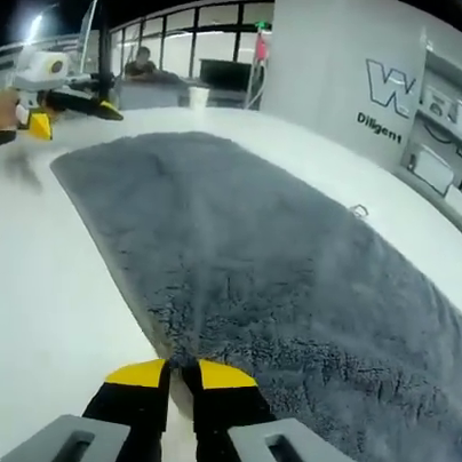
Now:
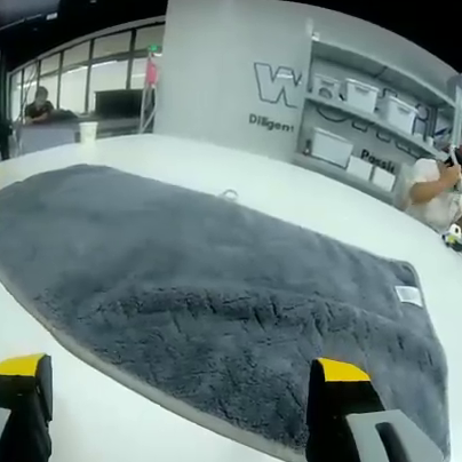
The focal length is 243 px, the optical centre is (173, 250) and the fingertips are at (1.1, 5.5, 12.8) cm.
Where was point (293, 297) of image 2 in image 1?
[413, 375]
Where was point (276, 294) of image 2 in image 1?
[402, 368]
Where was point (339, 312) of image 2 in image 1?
[439, 398]
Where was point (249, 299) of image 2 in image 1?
[382, 371]
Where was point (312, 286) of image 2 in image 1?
[423, 356]
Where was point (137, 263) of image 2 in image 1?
[273, 290]
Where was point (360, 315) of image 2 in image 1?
[451, 404]
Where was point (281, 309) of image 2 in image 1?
[402, 387]
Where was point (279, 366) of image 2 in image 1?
[379, 451]
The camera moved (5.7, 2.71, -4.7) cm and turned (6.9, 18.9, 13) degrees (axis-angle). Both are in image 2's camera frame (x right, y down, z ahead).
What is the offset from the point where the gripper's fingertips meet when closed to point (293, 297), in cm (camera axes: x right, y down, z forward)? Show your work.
Match in image 1: (413, 375)
Lens distortion: too large to triangulate
Estimated depth: about 18.6 cm
Right of the camera: about 10.2 cm
Down from the camera: about 4.1 cm
From the fingertips = (right, down, depth) - fingertips = (10.2, 4.1, 18.6) - (1.1, 5.5, 12.8) = (9.1, -1.4, 5.8) cm
Between the fingers? no
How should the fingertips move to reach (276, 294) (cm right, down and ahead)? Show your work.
Match in image 1: (402, 368)
Lens distortion: too large to triangulate
Estimated depth: about 18.9 cm
Right of the camera: about 8.7 cm
Down from the camera: about 3.7 cm
From the fingertips = (right, down, depth) - fingertips = (8.7, 3.7, 18.9) - (1.1, 5.5, 12.8) = (7.6, -1.8, 6.1) cm
Between the fingers? no
